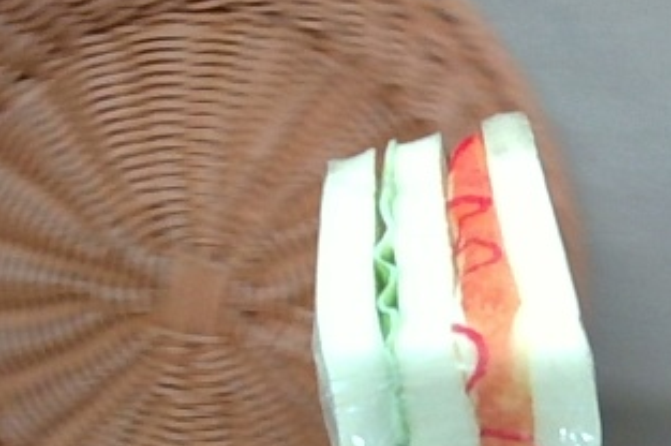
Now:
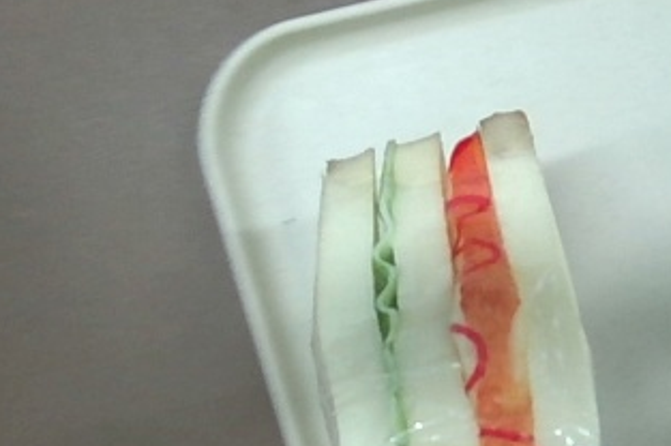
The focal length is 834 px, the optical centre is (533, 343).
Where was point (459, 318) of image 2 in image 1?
moved
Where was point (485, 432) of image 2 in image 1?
moved
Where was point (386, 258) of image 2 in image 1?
moved
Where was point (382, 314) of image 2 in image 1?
moved
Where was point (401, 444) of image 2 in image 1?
moved
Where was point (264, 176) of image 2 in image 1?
out of view
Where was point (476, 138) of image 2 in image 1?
moved
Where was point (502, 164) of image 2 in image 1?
moved
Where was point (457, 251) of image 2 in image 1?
moved
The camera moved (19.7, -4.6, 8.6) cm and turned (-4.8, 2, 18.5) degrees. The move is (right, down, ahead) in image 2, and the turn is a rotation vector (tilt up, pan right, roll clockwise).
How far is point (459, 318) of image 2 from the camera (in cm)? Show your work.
In image 1: it moved, so can't triangulate
Depth ~ 13.4 cm
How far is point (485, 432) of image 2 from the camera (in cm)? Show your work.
In image 1: it moved, so can't triangulate
Depth ~ 12.8 cm
